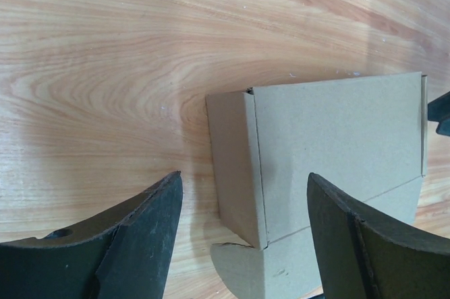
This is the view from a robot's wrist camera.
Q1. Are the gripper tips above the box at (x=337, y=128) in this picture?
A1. no

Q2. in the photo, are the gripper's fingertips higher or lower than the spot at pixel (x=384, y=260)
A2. higher

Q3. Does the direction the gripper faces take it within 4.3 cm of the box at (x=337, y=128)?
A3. no

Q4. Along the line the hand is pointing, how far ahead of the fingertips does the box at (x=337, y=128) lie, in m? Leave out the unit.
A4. 0.047

